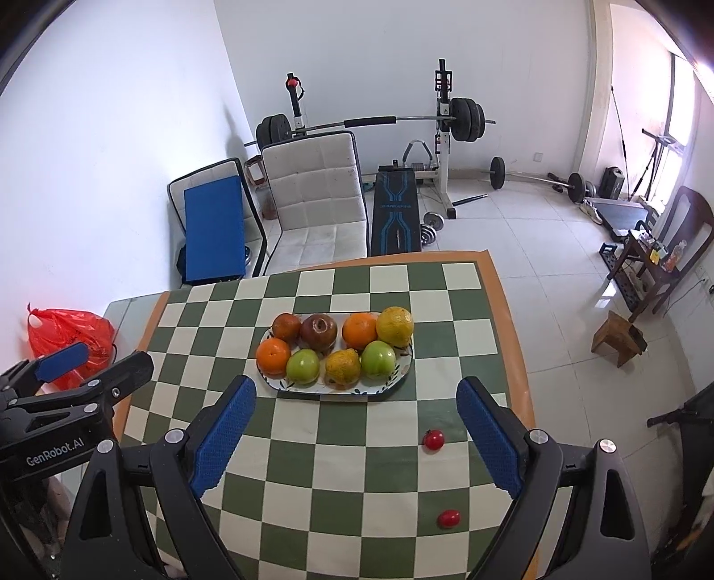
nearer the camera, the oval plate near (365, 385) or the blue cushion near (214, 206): the oval plate
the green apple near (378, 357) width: 5.3 centimeters
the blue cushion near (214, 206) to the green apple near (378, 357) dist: 99.5 centimeters
